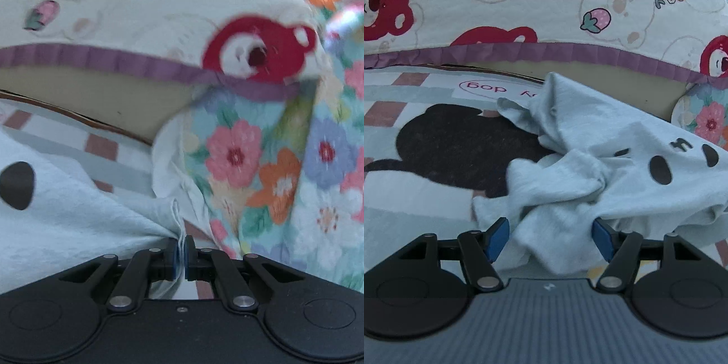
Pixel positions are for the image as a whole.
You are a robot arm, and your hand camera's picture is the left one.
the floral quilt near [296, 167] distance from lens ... 409 mm
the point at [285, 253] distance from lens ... 367 mm
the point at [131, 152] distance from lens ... 433 mm
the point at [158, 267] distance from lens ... 86 mm
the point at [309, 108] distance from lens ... 393 mm
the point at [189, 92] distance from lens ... 425 mm
